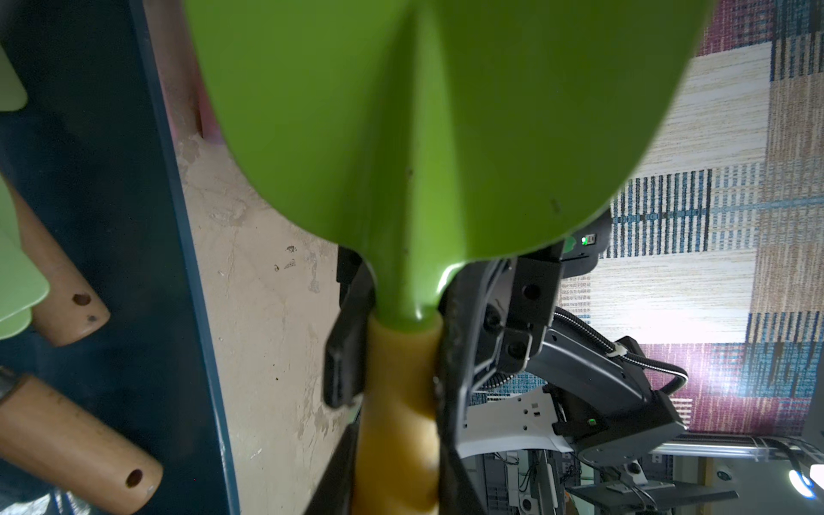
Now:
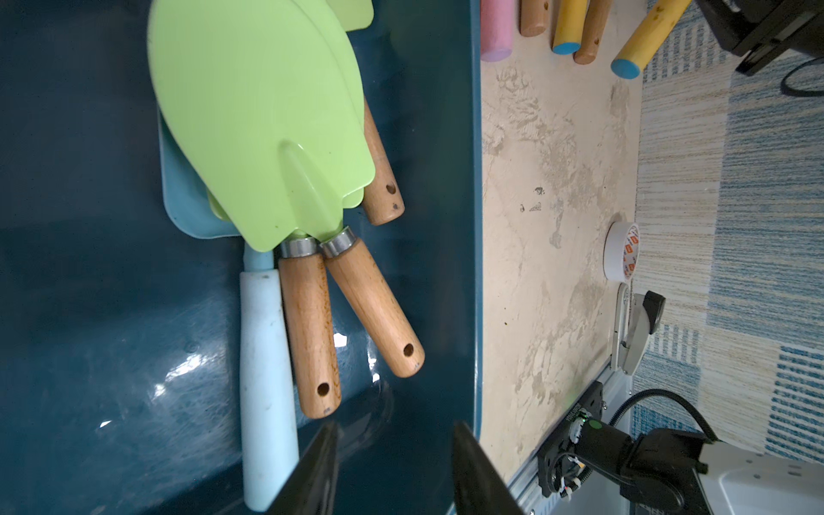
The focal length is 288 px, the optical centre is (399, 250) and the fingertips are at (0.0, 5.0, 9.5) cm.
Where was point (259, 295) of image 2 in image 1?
out of view
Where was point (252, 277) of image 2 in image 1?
out of view
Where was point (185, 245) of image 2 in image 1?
out of view
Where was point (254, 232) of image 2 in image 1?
out of view
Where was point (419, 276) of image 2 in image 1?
[145, 383]
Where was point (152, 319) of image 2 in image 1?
out of view
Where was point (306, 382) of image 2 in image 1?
out of view
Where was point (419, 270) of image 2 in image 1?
[144, 376]
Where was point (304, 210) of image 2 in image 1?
out of view
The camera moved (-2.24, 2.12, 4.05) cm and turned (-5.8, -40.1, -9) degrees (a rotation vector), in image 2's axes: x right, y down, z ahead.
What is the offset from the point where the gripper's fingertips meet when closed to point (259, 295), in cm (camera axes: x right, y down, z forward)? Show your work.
Same point in image 1: out of view, so can't triangulate
Depth by eye ≈ 13.6 cm
Right of the camera = (x - centre x) × depth / focal length = (259 - 399) × 13.6 / 288 = -6.6 cm
Down from the camera = (y - centre y) × depth / focal length = (295 - 250) × 13.6 / 288 = 2.1 cm
Offset = (right, down, depth) - fingertips = (-6.6, 2.1, 13.6) - (0.0, 5.0, 9.5) = (-6.6, -2.9, 4.1) cm
Between the fingers? no
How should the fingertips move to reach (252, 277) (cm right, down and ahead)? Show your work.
Same point in image 1: out of view, so can't triangulate
Depth by eye ≈ 13.5 cm
Right of the camera = (x - centre x) × depth / focal length = (252 - 399) × 13.5 / 288 = -6.9 cm
Down from the camera = (y - centre y) × depth / focal length = (277 - 250) × 13.5 / 288 = 1.3 cm
Offset = (right, down, depth) - fingertips = (-6.9, 1.3, 13.5) - (0.0, 5.0, 9.5) = (-6.9, -3.7, 4.0) cm
Between the fingers? no
